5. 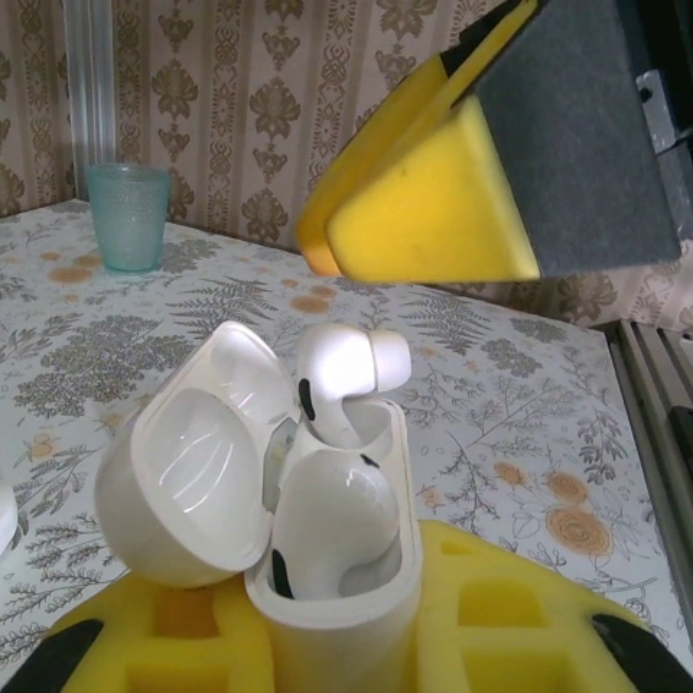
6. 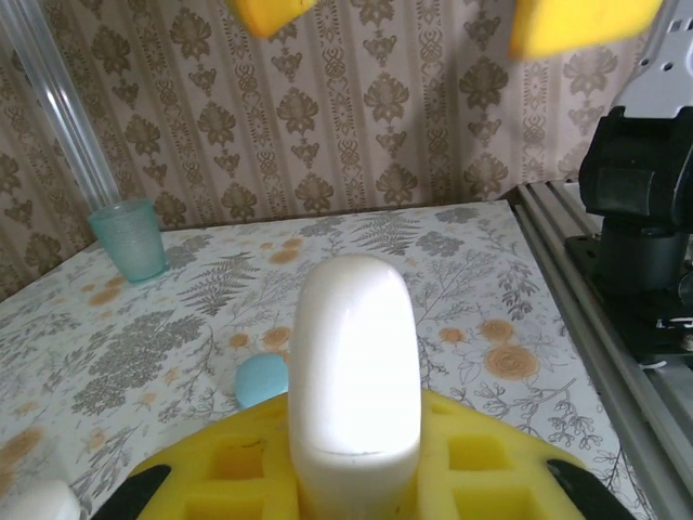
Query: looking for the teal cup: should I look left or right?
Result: Left
